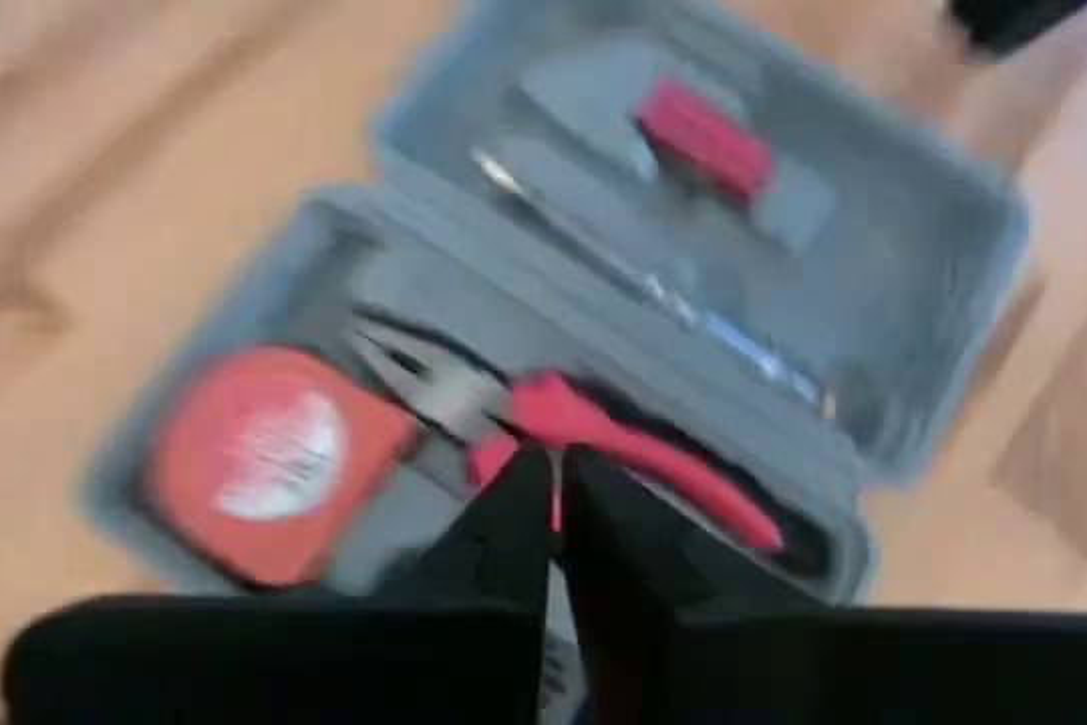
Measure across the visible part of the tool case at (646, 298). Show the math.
Real size ~ 27.2 cm
Edge pixels: (227, 292), (1002, 304)
Size in the image = sqrt((1002 - 227)**2 + (304 - 292)**2) = 775 px
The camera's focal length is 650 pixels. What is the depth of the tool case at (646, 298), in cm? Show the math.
Depth = focal length * real size / size in the image = 650 * 27.2 / 775 = 22.8 cm
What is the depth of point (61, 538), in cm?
19.4
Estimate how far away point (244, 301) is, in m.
0.201
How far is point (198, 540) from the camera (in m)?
0.176
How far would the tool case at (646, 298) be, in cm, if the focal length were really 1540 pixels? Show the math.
Depth = focal length * real size / size in the image = 1540 * 27.2 / 775 = 54.0 cm
